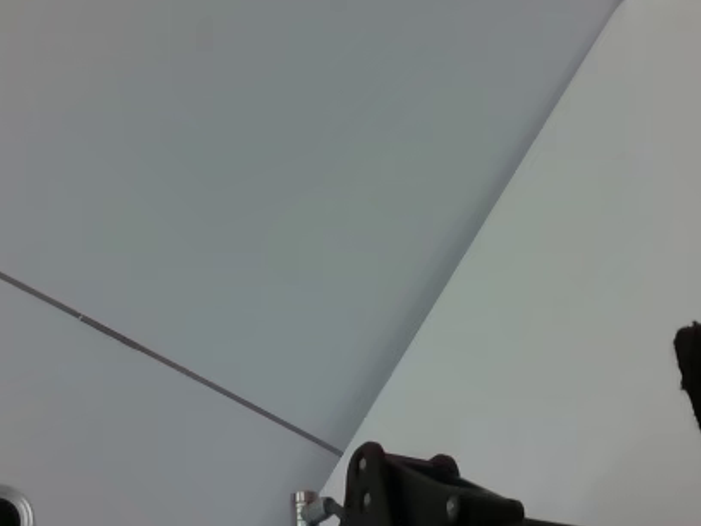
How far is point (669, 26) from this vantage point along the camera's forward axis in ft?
2.199

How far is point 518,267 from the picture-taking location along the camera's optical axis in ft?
2.204

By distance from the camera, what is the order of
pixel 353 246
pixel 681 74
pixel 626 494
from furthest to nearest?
pixel 353 246 → pixel 681 74 → pixel 626 494

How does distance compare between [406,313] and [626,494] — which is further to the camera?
[406,313]

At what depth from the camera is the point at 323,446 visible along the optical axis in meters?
0.753

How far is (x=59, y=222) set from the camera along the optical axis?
657 mm

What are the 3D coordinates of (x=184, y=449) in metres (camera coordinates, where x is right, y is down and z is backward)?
(-0.114, 0.128, -0.716)

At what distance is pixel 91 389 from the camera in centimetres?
68.6

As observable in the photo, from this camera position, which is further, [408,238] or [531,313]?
[408,238]

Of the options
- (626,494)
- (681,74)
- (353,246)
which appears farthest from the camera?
(353,246)

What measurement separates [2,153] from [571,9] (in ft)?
1.324

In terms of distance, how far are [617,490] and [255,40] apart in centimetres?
36.2

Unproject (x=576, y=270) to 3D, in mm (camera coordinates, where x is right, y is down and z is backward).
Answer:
(132, 4, -614)

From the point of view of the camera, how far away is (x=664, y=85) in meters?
0.637

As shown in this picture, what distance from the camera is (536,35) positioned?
0.740m

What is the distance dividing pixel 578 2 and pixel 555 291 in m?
0.242

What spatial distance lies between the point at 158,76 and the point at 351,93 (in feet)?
0.430

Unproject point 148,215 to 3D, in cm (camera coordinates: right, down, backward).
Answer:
(-13.2, -3.1, -67.5)

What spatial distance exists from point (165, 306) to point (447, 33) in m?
0.269

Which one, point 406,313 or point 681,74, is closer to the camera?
point 681,74

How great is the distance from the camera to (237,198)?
69.3 centimetres

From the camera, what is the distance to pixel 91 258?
0.669 m

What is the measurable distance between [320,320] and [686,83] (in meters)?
0.288
